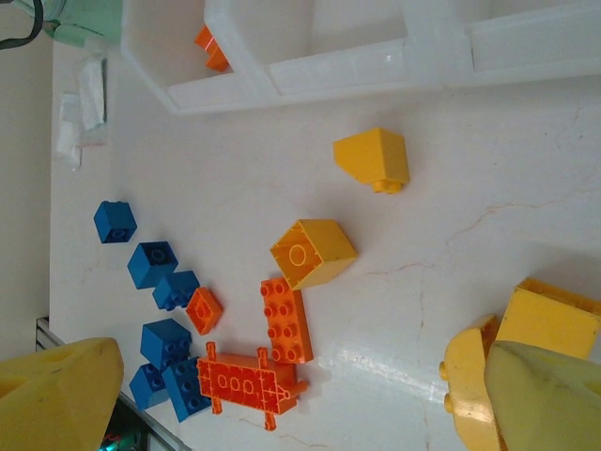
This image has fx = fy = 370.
lateral move to align with the yellow brick seen at x=554, y=319:
Right: 103 mm
the yellow brick seen at x=554, y=319 forward separation from the jaw tips along the tool axis:
49 mm
